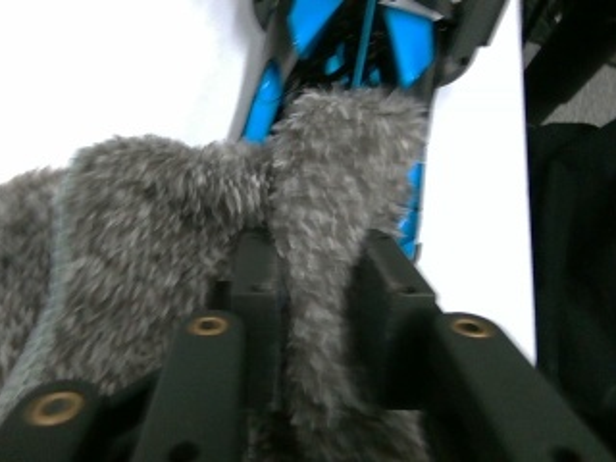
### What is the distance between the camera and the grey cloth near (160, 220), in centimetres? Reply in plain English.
The distance between the lens and the grey cloth near (160, 220) is 10 centimetres.

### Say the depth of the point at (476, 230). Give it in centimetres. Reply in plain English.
In this image, the depth of the point at (476, 230) is roughly 17 centimetres.

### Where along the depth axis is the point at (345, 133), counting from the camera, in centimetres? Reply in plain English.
Looking through the camera, the point at (345, 133) is about 10 centimetres away.

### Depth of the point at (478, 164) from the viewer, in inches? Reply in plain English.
In camera coordinates, the point at (478, 164) has a depth of 7 inches.

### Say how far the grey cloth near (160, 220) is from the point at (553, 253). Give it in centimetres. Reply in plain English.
Going straight from the grey cloth near (160, 220) to the point at (553, 253) covers 25 centimetres.

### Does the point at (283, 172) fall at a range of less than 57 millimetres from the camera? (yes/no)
No

